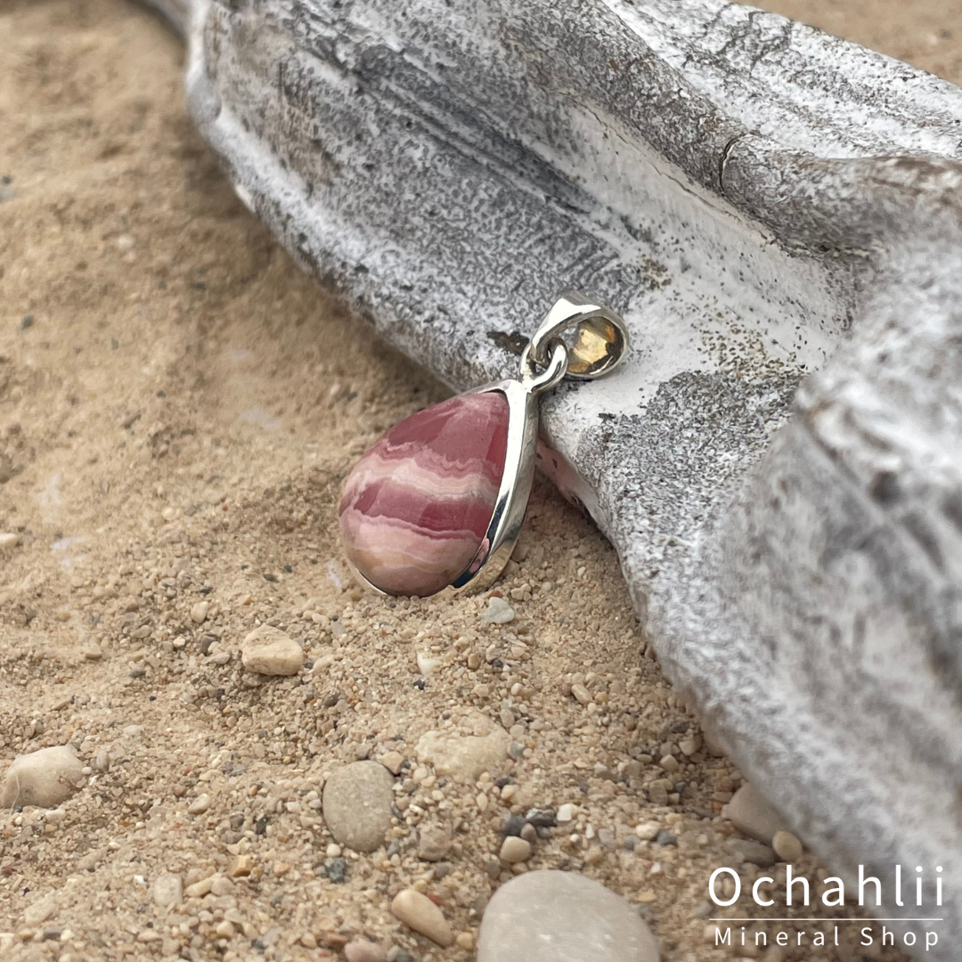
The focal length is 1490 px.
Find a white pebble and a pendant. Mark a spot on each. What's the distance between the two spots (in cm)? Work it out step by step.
White pebble: at (272, 652), depth ~ 12.5 cm
Pendant: at (468, 468), depth ~ 12.9 cm
Gap in the image plane ~ 2.3 cm
Depth gap = 12.9 - 12.5 = 0.4 cm
Total distance = sqrt(gap in the image plane**2 + depth gap**2) = sqrt(2.3**2 + 0.4**2) = 2.3 cm
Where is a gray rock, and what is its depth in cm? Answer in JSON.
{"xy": [359, 804], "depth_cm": 11.2}
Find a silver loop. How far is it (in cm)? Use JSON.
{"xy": [588, 337], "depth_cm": 13.1}
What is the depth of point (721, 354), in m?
0.127
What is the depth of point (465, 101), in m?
0.137
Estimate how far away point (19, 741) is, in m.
0.123
